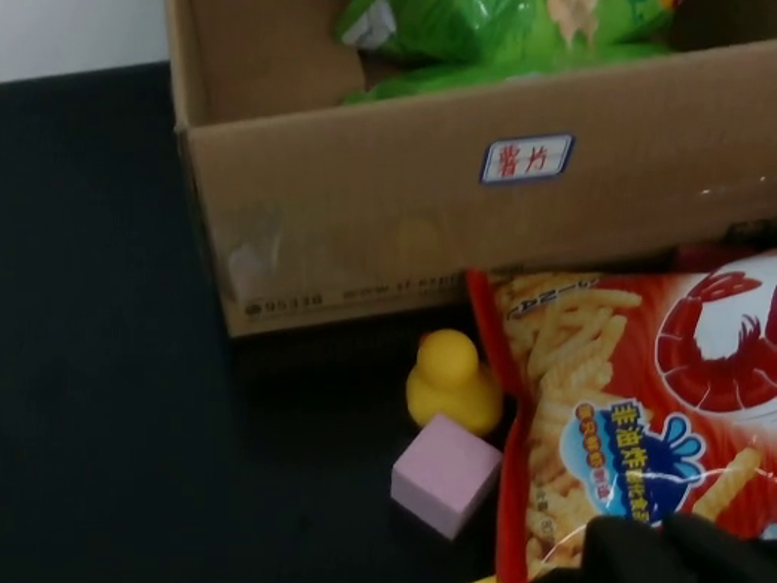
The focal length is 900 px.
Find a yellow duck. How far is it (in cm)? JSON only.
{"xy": [447, 382], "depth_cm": 43.7}
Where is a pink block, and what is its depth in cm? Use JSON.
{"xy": [447, 469], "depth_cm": 40.9}
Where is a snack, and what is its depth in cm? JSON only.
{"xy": [643, 375], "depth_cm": 37.6}
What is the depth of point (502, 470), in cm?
39.8
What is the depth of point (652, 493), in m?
0.361
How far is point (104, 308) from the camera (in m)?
0.513
